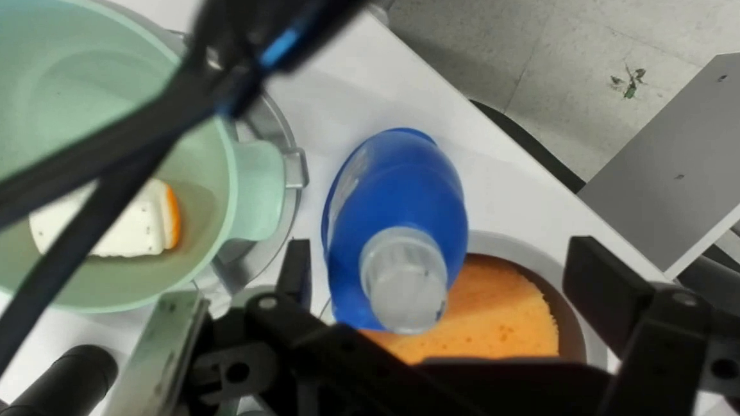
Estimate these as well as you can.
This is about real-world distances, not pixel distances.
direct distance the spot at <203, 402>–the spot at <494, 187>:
17.7 cm
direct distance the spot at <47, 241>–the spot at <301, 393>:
14.8 cm
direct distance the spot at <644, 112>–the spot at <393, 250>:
123.1 cm
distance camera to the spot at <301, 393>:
9.5 cm
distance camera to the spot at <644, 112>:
114.4 cm
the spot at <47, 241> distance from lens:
18.5 cm
